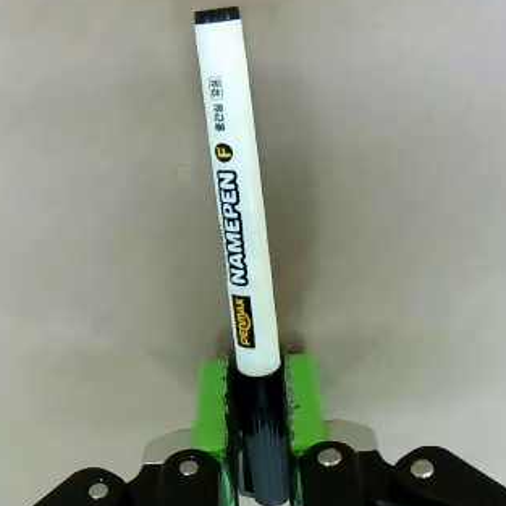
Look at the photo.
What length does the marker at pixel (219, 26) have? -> 8.3 cm
